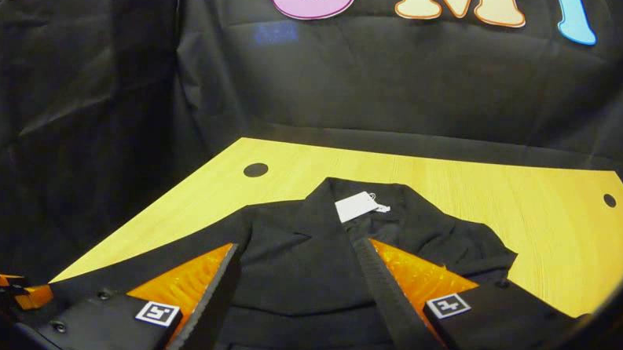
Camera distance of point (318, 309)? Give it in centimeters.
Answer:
Around 24.1 cm
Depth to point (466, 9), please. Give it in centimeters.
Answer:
Around 41.6 cm
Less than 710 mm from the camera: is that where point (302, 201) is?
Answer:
Yep
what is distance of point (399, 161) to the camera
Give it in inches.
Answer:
Around 20.5 in
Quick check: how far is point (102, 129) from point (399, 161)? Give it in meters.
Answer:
Around 0.787 m
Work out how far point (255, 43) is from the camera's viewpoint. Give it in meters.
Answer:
Around 0.669 m
